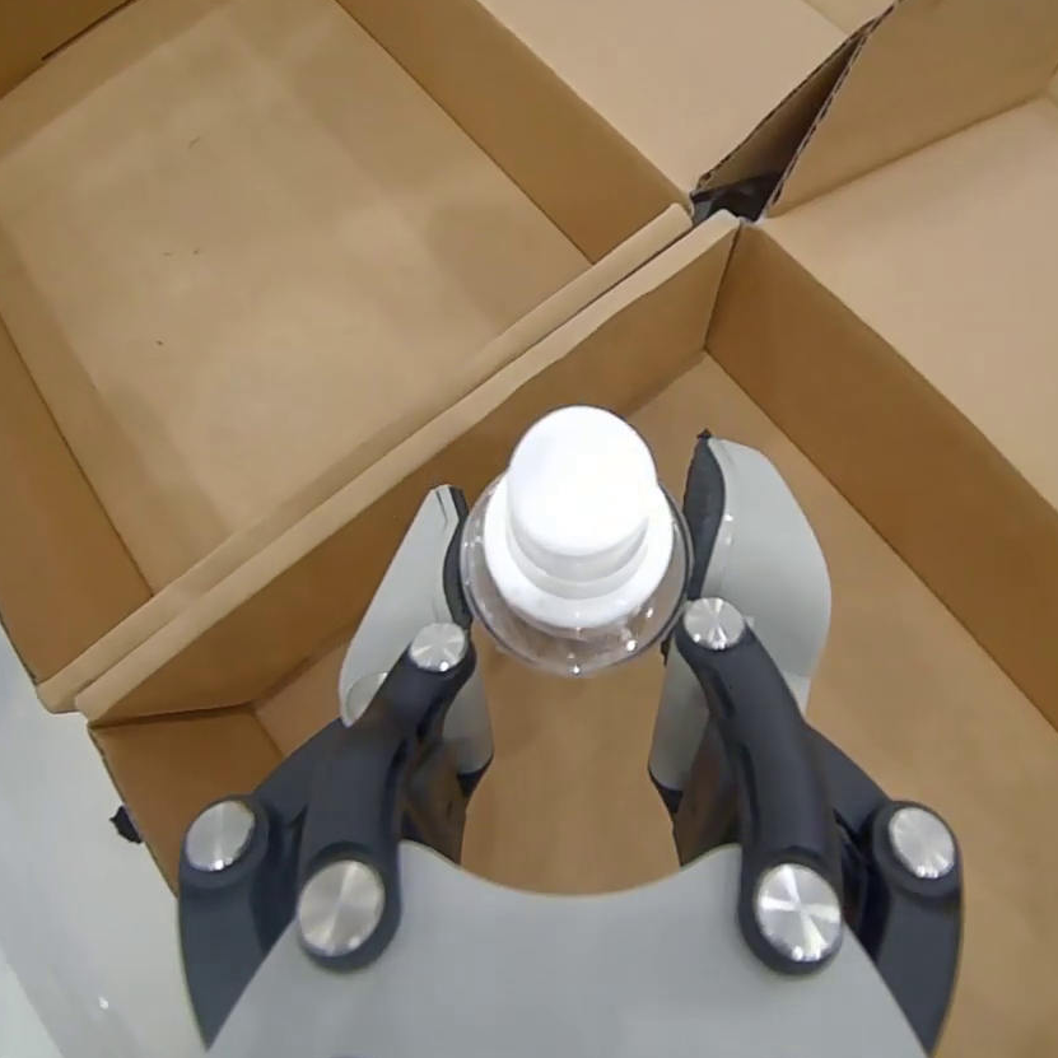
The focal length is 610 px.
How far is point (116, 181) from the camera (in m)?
0.257
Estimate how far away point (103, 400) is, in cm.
23.2
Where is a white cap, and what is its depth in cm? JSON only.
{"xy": [581, 527], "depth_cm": 8.4}
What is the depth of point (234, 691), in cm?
18.4
